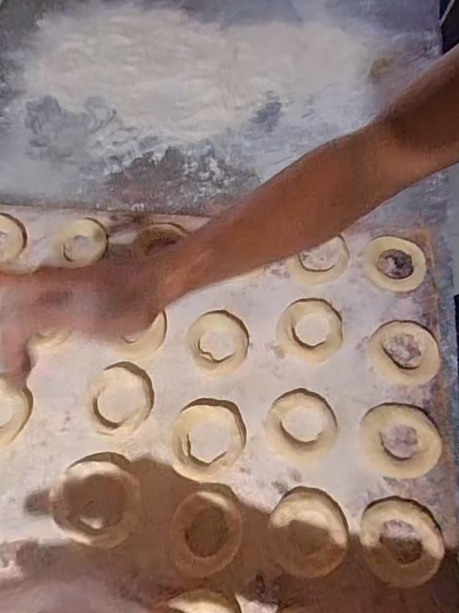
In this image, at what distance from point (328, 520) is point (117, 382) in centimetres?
21.7

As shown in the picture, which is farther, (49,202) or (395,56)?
(395,56)

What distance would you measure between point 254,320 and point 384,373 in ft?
0.43

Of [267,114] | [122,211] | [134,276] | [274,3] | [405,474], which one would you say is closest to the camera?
[134,276]

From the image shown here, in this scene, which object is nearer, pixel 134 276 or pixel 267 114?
pixel 134 276

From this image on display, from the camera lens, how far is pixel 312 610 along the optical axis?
36.7 centimetres

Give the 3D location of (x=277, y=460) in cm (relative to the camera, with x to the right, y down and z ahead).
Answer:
(4.2, 13.4, 41.4)

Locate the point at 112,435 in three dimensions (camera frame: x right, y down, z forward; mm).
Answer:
(-105, 115, 426)

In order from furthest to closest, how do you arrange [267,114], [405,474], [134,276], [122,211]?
[267,114] > [122,211] > [405,474] > [134,276]

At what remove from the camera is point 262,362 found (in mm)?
455

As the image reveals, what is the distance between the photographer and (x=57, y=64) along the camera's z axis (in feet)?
2.17

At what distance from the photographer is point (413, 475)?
1.313ft

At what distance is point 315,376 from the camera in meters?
0.45

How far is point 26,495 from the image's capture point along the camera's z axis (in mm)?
410

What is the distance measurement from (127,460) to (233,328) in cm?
15.5

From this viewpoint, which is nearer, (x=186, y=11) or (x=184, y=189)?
(x=184, y=189)

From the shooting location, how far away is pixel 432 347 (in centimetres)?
44.6

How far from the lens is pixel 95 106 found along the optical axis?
2.064 feet

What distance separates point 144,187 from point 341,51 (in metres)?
0.33

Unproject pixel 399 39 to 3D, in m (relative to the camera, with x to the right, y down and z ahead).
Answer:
(0.227, -0.355, 0.637)

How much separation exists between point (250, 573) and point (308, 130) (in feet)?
1.60

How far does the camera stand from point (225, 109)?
1.994ft

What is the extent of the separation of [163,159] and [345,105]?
0.794 ft
